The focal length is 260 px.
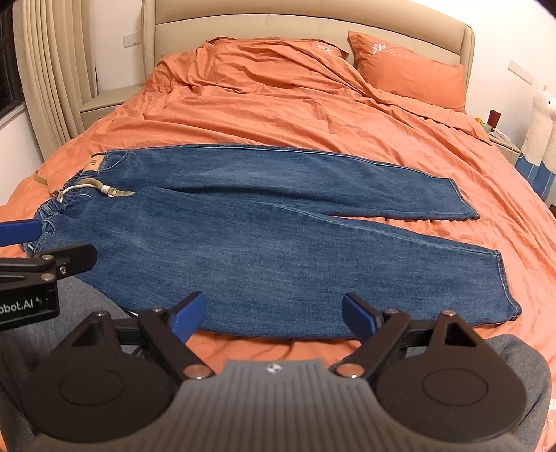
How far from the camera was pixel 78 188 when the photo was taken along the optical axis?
1.393 feet

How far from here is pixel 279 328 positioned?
0.29 metres

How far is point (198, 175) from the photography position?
0.48 metres

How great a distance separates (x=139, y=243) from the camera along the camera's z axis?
1.171 ft

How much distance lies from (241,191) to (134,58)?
4.989ft

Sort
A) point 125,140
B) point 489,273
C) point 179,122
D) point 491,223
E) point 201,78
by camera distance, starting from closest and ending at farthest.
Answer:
point 489,273 → point 491,223 → point 125,140 → point 179,122 → point 201,78

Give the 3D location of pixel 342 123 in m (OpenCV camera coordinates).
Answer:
(0.191, -0.313, 0.672)

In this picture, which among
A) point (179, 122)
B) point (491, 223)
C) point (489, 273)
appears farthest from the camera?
point (179, 122)

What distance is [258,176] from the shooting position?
510mm

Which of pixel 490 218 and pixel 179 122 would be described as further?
pixel 179 122

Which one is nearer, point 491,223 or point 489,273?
point 489,273

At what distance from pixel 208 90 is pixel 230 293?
810mm

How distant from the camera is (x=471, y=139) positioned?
799 millimetres

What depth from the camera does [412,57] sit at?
3.037 ft

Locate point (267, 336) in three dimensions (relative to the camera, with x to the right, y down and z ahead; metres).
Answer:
(-0.009, 0.121, 0.287)

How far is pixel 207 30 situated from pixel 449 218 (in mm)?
1377

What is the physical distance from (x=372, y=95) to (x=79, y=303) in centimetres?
110.8

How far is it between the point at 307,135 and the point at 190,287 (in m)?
0.49

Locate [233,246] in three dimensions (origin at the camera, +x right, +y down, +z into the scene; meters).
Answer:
(-0.061, 0.019, 0.375)

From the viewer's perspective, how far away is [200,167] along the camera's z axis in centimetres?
52.3

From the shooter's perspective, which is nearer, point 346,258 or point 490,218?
point 346,258

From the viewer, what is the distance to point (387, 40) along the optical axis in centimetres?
98.9

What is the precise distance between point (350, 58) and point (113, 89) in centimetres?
152.5
